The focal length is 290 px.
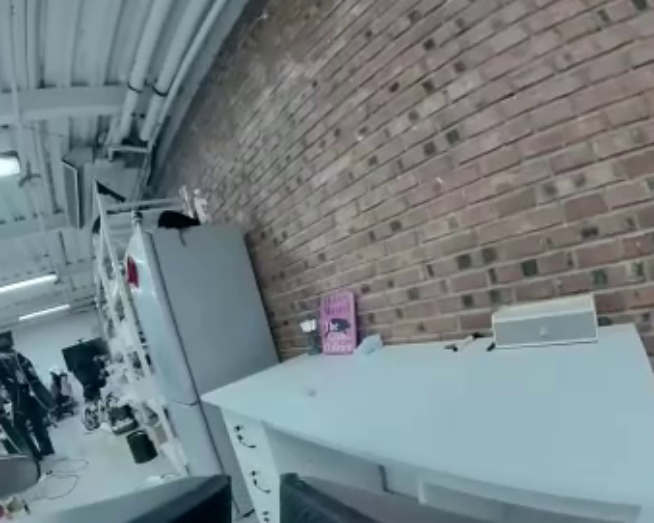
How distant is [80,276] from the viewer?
10.622ft

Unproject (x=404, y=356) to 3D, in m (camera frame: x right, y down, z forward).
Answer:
(0.245, 0.280, 0.882)

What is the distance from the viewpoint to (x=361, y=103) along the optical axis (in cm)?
105.9

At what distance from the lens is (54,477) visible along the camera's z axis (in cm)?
150.2

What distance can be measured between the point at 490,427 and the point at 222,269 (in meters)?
1.277

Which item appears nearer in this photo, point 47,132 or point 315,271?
point 315,271

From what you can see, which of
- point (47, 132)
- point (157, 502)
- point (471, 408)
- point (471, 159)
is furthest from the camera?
point (47, 132)

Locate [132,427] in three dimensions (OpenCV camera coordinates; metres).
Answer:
(-2.192, 1.855, 2.475)

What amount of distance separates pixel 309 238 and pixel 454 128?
69.6 cm

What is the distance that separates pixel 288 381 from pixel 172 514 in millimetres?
915

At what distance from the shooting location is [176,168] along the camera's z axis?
215.7 cm

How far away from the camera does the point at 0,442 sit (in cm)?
123.9

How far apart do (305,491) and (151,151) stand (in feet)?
8.847

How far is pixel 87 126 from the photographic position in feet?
6.240

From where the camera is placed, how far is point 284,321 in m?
1.489

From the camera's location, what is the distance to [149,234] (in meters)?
1.165

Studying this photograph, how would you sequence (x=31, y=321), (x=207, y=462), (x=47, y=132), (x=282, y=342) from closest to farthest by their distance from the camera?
(x=207, y=462) → (x=282, y=342) → (x=47, y=132) → (x=31, y=321)

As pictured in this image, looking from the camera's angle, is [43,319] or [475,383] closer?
[475,383]

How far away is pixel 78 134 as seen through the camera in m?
1.897

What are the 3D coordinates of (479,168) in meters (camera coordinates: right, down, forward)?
(0.434, -0.271, 0.843)

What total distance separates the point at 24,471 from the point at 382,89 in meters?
1.218

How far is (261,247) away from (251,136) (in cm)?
58.5

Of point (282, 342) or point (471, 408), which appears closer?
point (471, 408)
